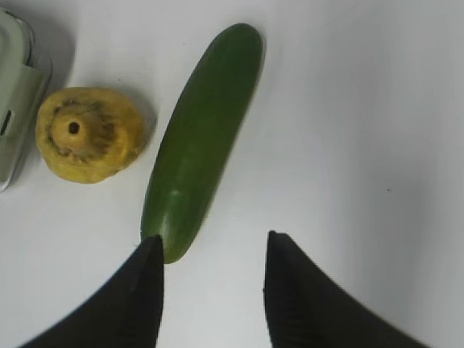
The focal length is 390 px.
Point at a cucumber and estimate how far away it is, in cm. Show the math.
Location: (213, 101)
Opposite edges: (166, 128), (229, 152)
Apparent size = √((229 − 166)² + (152 − 128)²) = 67 px
Actual size ≈ 4.7 cm
Depth = focal length × actual size ÷ apparent size = 390 × 4.7 ÷ 67 = 27.4 cm
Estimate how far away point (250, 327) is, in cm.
29.3
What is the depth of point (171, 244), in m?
0.270
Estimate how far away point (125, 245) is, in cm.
31.6
